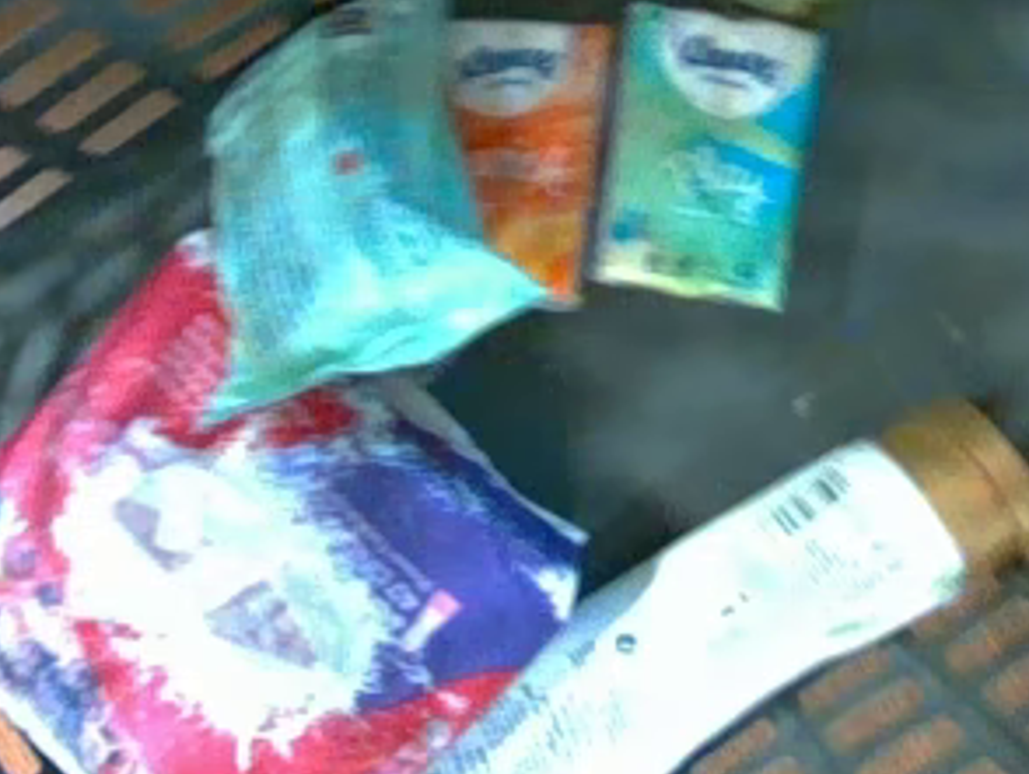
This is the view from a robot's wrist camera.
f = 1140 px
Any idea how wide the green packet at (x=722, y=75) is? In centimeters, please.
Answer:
~4.8 centimeters
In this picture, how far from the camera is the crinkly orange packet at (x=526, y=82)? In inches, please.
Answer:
~11.8 inches
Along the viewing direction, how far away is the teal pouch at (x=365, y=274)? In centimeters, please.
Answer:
~23.8 centimeters
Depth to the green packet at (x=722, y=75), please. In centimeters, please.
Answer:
~29.4 centimeters
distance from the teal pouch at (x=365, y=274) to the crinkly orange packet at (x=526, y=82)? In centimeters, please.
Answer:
~8.9 centimeters
